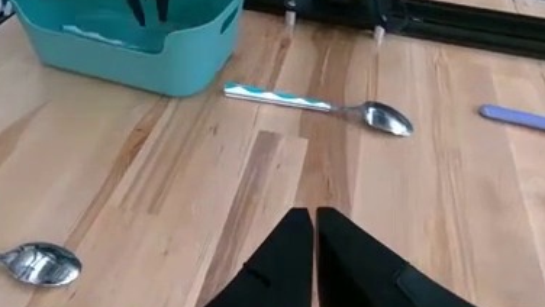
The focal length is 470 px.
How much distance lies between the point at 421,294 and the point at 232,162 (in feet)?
1.061

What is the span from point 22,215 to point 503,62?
51.1 centimetres

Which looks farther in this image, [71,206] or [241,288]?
[71,206]

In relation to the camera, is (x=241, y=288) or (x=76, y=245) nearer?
(x=241, y=288)

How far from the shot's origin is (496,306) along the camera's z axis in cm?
30.5

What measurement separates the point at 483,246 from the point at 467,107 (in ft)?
0.575

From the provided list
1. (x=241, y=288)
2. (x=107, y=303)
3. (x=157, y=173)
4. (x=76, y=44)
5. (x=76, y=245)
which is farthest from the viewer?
(x=76, y=44)

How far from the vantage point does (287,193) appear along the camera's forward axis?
0.365m

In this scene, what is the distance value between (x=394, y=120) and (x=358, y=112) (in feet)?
0.117

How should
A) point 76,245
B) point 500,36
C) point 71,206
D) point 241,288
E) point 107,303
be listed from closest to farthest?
point 241,288
point 107,303
point 76,245
point 71,206
point 500,36

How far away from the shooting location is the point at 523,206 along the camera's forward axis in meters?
0.374

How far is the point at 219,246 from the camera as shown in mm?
323

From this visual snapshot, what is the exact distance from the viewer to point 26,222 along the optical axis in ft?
1.065

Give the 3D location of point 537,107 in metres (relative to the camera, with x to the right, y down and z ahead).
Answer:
(0.268, -0.046, 0.476)

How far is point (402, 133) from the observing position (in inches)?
16.73

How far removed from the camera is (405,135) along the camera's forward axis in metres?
0.426

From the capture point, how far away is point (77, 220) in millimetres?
329

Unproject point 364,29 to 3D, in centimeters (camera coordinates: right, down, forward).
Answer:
(11.2, -15.0, 56.9)

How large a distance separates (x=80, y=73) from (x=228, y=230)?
230 millimetres

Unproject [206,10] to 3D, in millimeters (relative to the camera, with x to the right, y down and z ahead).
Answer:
(-72, -156, 510)

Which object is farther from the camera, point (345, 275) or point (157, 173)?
point (157, 173)

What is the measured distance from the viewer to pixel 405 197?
0.370 metres

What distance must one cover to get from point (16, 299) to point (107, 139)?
0.491ft
